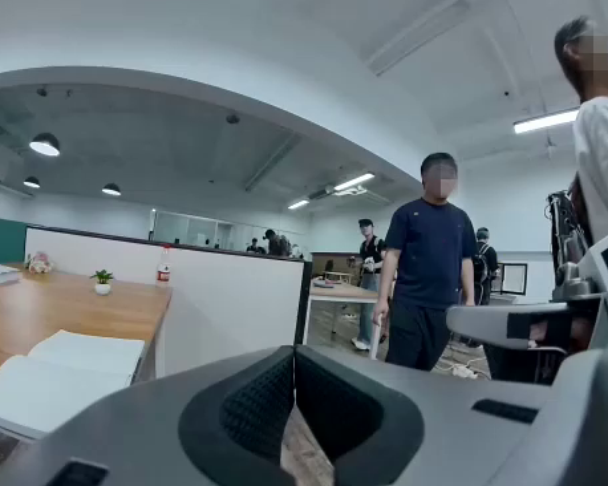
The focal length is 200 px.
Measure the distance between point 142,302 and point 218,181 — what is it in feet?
16.696

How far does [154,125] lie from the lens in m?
2.849

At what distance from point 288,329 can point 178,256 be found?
33.85 inches

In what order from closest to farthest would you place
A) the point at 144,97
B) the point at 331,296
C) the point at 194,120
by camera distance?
the point at 331,296 → the point at 144,97 → the point at 194,120

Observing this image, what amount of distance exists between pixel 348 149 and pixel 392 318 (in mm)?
1648

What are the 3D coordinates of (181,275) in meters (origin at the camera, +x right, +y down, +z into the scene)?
(-0.674, 0.177, 0.985)

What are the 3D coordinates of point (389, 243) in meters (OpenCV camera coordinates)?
(0.484, 0.002, 1.095)

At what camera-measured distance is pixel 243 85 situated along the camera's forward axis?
50.36 inches

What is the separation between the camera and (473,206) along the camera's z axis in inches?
131.82

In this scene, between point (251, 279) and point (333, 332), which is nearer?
point (251, 279)

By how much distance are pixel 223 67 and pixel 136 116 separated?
109.42 inches

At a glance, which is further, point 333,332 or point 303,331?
point 333,332

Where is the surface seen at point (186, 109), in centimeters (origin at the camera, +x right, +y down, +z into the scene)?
(-186.0, -218.2, 261.1)

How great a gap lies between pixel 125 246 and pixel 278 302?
969mm

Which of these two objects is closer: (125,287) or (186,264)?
(125,287)

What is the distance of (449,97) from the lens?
7.411 feet

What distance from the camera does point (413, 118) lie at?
248.2cm

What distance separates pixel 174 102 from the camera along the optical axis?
243.0cm

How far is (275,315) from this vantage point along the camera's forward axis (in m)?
1.277

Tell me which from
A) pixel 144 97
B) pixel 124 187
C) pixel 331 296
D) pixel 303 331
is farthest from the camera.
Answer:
pixel 124 187

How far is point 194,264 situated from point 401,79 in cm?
328.2

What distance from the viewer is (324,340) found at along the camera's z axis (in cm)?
240.2

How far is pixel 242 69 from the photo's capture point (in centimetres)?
127.0
